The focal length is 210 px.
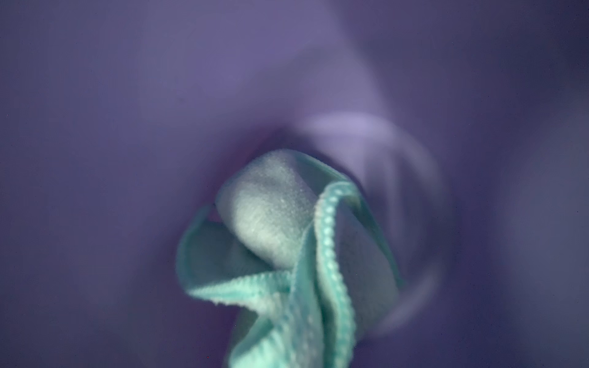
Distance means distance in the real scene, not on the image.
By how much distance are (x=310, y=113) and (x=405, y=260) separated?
0.119 m

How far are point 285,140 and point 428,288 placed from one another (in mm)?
144

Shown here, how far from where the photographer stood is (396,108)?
5.49 inches

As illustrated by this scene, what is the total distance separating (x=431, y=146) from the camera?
0.463 ft

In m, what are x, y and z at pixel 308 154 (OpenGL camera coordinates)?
(0.010, 0.016, -0.143)

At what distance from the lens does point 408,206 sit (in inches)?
5.74

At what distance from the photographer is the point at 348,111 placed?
0.140 m

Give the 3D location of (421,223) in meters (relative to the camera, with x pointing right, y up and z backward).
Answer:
(0.090, -0.028, -0.147)

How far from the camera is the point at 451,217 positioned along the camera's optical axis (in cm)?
14.5

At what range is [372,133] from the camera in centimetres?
14.1

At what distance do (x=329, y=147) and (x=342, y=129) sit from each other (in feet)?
0.046

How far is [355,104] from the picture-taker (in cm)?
14.0

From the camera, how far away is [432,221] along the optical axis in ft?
0.480

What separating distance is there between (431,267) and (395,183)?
0.209 ft

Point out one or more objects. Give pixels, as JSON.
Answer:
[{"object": "bunched mint-green cloth", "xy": [287, 242]}]
